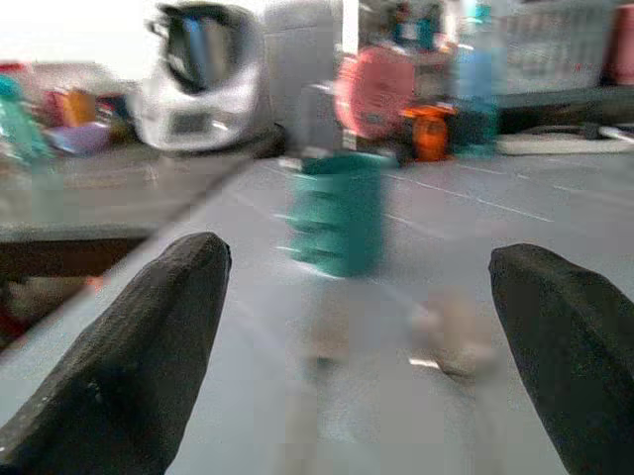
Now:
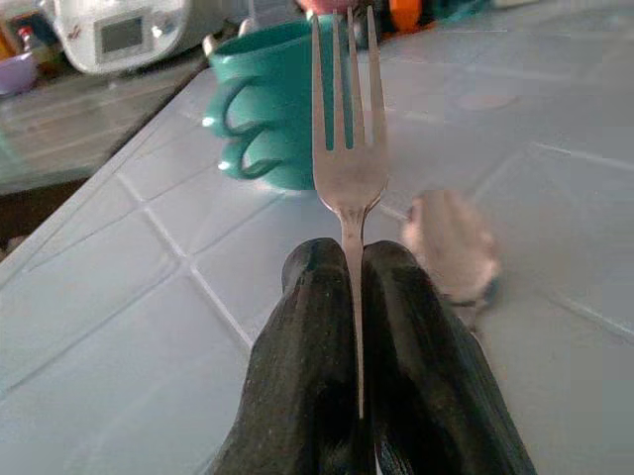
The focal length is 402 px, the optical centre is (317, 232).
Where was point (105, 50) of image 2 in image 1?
[174, 133]
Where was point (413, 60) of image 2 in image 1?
[435, 186]
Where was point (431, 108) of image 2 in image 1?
[448, 229]
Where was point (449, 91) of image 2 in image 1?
[463, 217]
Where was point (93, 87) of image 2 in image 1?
[155, 160]
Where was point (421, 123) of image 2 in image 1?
[439, 239]
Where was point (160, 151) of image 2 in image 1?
[222, 227]
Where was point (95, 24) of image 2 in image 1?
[171, 112]
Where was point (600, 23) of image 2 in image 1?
[584, 182]
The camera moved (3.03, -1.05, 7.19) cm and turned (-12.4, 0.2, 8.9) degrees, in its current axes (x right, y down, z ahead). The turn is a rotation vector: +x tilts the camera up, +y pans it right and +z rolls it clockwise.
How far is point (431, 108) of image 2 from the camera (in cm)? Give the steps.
Same point in image 1: (448, 229)
Lens distortion: small
Corrected for the turn = (448, 229) rotated by (12.4, -0.2, -8.9) degrees = (442, 120)
Parallax in y = 120 - 108 = 12 px
Pixels from centre = 120 - 232 = -112 px
Depth = (focal length * move down - pixels from centre * move ahead) / parallax = (402 * (-1.05) - (-112) * 7.19) / 12 = (-422.1 - (-805.28)) / 12 = 383.18 / 12 = 31.9 cm
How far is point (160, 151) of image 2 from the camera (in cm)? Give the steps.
Same point in image 1: (222, 227)
Lens distortion: small
Corrected for the turn = (222, 227) rotated by (12.4, -0.2, -8.9) degrees = (212, 154)
Parallax in x = 212 - 160 = 52 px
Pixels from centre = 212 - 317 = -105 px
Depth = (focal length * move right - pixels from centre * move ahead) / parallax = (402 * 3.03 - (-105) * 7.19) / 52 = (1218.06 - (-754.95)) / 52 = 1973.01 / 52 = 37.9 cm
